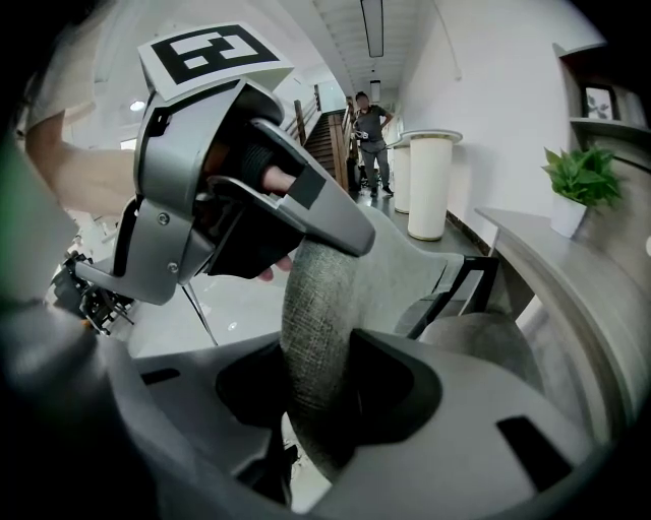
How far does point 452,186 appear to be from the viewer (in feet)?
3.898

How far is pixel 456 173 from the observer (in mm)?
1074

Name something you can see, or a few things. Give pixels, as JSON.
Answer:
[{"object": "seat", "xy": [482, 341]}]

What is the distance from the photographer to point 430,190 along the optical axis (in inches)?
34.59

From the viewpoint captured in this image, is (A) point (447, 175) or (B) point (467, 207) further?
(B) point (467, 207)

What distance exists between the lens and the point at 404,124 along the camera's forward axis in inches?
107.91

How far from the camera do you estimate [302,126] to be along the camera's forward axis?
3491 mm

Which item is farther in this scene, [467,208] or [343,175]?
[343,175]

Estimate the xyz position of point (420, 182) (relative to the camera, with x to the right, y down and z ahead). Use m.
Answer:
(0.613, -0.501, 0.905)

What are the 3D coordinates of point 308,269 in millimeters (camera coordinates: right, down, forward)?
(-14, 9, 95)

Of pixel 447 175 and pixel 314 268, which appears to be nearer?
pixel 314 268

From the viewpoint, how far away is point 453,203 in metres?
1.212

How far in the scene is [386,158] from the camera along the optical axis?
2248mm

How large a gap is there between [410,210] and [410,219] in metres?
0.073

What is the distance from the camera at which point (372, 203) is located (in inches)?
87.25

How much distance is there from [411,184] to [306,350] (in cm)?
126.1

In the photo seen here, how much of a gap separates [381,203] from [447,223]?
105.6 cm

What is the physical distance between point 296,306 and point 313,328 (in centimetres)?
1.7
